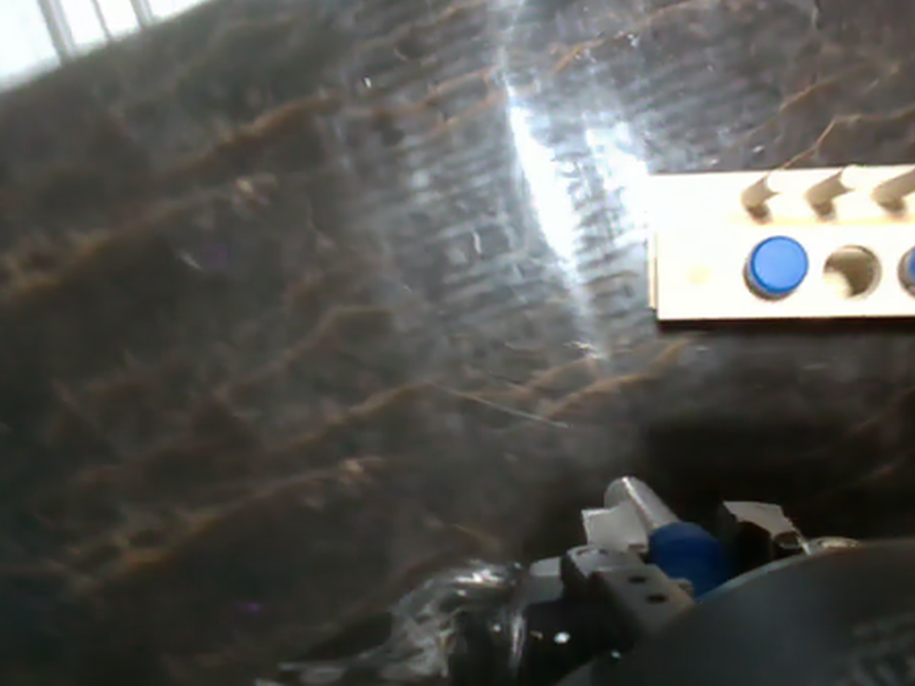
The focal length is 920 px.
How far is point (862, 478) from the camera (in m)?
0.44
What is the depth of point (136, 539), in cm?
47.6
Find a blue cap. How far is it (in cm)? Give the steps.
Location: (776, 265)
Edges: (754, 288), (798, 244)
Apparent size = √((798 - 754)² + (288 - 244)²) = 62 px
True size ≈ 2.2 cm
Distance = focal length × true size / apparent size = 920 × 2.2 / 62 = 32.6 cm
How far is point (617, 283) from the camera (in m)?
0.45
